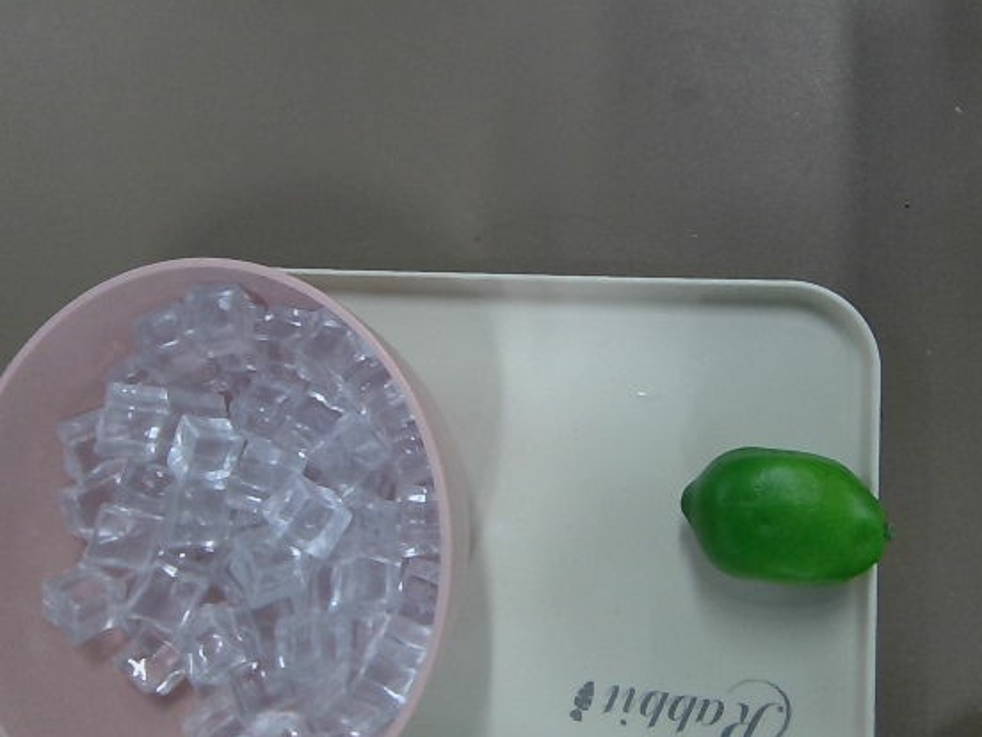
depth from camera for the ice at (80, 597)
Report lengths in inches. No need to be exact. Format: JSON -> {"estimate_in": 13}
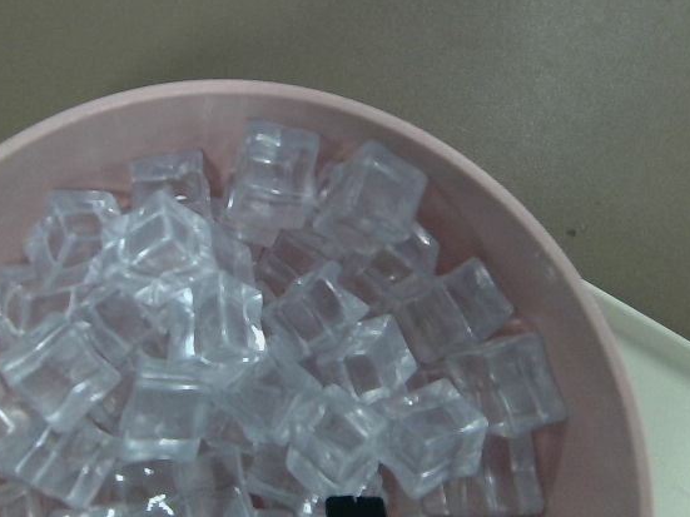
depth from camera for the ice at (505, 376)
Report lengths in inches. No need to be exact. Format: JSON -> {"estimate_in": 6}
